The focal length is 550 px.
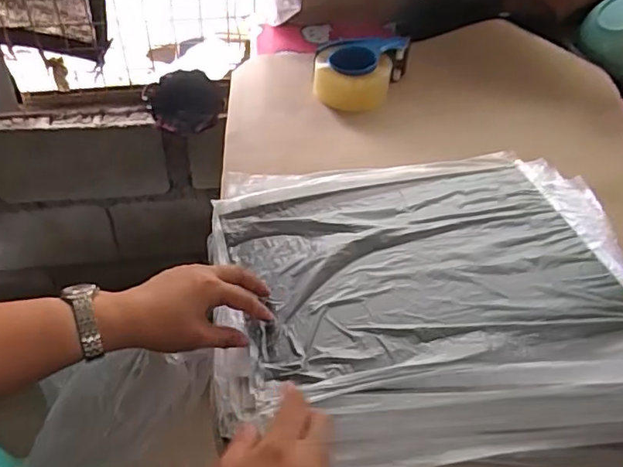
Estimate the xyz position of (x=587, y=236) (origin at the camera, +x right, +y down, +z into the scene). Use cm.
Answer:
(29.9, 0.5, 62.9)

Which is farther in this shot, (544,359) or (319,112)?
(319,112)

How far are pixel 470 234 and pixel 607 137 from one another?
371mm

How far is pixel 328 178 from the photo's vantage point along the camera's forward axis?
666mm

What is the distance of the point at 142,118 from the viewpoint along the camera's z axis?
3.940 feet

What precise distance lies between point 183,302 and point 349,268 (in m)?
0.188

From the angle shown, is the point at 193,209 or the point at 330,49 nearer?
the point at 330,49

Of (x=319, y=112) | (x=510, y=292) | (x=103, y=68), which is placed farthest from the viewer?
(x=103, y=68)

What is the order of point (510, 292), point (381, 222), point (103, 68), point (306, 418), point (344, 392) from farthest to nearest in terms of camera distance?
point (103, 68) > point (381, 222) > point (510, 292) > point (344, 392) > point (306, 418)

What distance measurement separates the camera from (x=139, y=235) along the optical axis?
1378 mm

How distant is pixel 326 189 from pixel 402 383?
259 millimetres

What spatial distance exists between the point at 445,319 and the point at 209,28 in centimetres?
85.8

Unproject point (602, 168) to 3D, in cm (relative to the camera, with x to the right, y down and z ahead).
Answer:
(40.2, -8.8, 80.5)

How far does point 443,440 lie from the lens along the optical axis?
475mm

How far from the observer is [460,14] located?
1044mm

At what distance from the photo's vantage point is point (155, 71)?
118.4 centimetres

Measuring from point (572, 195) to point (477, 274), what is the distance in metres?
0.193

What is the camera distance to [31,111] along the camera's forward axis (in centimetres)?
115.9

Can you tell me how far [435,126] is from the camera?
877mm

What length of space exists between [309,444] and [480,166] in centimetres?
44.9

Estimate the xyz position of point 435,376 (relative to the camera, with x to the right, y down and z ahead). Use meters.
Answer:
(0.107, 0.126, 0.489)

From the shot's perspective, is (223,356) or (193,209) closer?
(223,356)

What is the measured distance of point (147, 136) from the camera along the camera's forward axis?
121.2 centimetres
